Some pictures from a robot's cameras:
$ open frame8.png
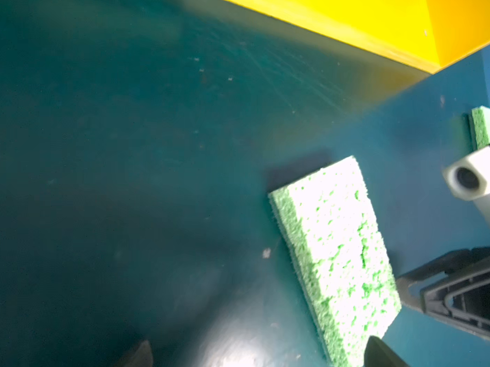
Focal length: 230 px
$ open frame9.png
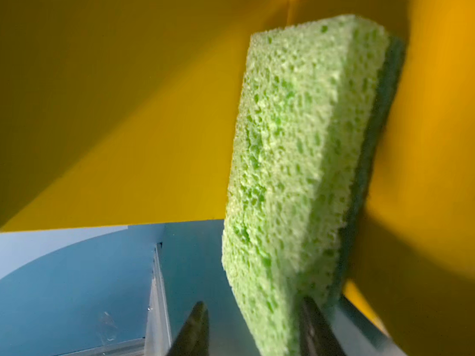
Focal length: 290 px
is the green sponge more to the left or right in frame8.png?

right

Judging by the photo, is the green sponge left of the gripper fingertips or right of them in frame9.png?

right

